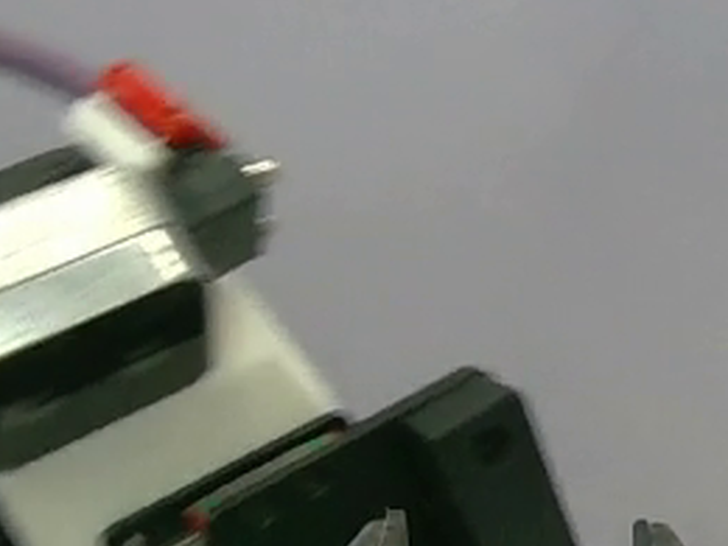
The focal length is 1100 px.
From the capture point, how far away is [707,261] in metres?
0.67

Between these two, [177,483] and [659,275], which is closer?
[177,483]

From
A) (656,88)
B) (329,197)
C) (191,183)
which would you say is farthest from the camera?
(329,197)

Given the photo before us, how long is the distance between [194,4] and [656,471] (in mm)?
419

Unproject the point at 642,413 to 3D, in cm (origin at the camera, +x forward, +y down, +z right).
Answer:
(72.1, 9.4, 18.7)

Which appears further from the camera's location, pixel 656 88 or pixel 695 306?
pixel 695 306

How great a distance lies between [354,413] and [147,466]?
52.9cm

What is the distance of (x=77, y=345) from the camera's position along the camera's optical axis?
6.60 inches

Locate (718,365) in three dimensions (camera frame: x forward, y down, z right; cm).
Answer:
(70.2, 6.0, 23.4)

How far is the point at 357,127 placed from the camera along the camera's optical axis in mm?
640

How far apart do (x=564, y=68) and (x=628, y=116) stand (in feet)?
0.15

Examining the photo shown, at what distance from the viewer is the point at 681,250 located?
665mm

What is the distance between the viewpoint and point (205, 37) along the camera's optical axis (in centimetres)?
62.2

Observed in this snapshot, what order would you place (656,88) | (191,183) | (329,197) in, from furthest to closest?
(329,197)
(656,88)
(191,183)

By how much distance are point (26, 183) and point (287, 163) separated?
479 millimetres

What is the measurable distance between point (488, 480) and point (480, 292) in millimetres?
493

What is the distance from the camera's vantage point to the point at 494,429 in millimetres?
196

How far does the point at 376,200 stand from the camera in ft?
2.17

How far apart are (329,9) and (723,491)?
0.42m

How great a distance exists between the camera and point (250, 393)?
21.0 cm

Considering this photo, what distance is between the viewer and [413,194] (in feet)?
2.15

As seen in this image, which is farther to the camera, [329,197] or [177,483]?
[329,197]

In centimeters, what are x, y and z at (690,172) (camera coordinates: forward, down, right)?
(64.2, -6.1, 19.3)
